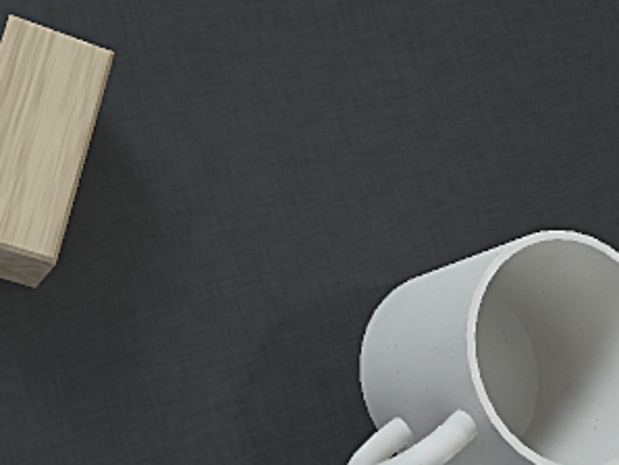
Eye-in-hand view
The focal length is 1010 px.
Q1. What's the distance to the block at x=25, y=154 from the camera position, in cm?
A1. Roughly 31.0 cm from the viewpoint.

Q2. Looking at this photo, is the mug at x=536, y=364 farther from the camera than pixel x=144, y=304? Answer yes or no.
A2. Yes

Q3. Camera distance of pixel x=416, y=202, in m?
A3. 0.415 m or so.

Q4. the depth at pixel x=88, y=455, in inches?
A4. 13.4 in or so.

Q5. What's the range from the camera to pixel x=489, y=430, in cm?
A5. I'd estimate 32.2 cm.

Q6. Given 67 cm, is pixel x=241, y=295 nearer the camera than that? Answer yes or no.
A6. Yes

